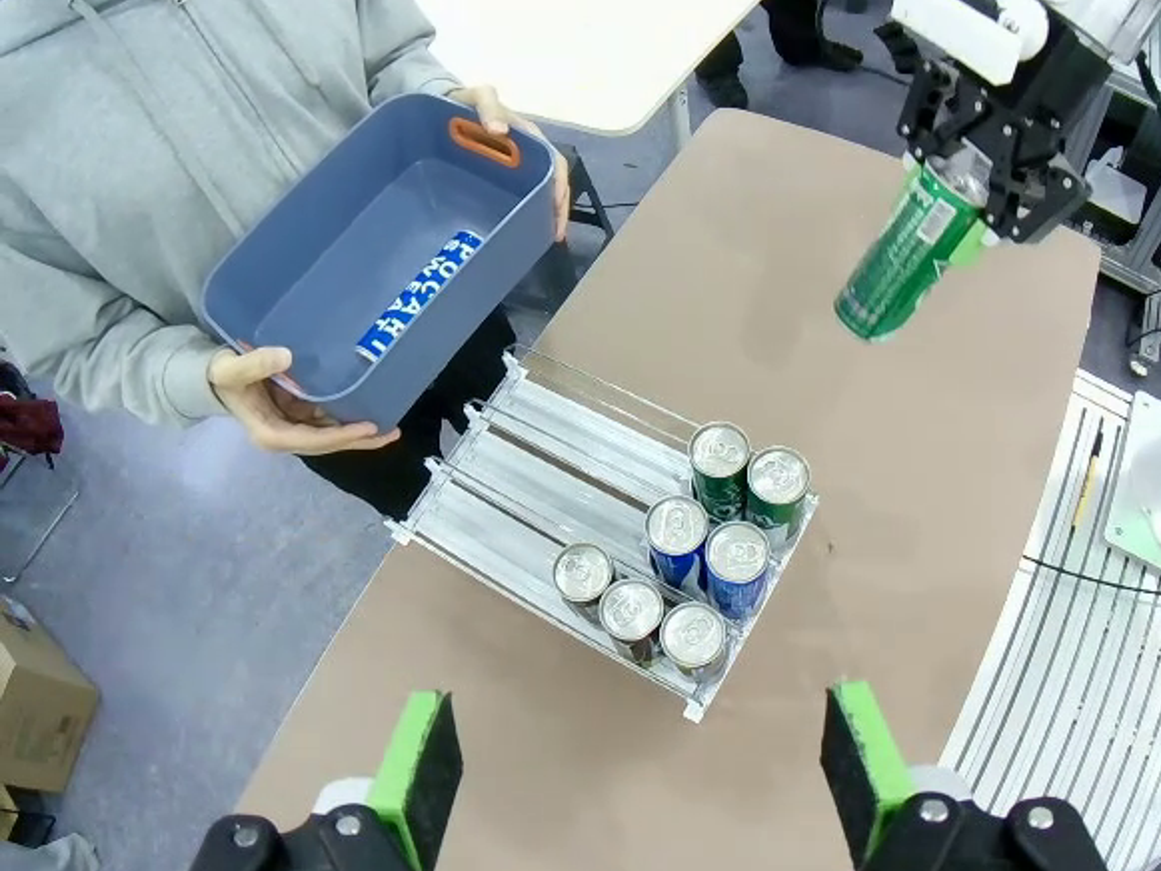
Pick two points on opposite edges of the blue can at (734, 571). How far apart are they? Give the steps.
Physical size ≈ 4.5 cm
Endpoints: (708, 571), (766, 571)
Size in the image = 766 − 708 = 58 px
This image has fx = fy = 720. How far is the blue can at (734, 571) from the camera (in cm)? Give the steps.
Depth = focal length × physical size ÷ size in the image = 720 × 4.5 ÷ 58 = 55.9 cm
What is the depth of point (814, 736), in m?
0.627
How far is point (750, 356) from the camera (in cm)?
79.4
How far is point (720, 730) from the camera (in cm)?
64.0
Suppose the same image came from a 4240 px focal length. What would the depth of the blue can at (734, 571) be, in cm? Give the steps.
Depth = focal length × physical size ÷ size in the image = 4240 × 4.5 ÷ 58 = 329.0 cm
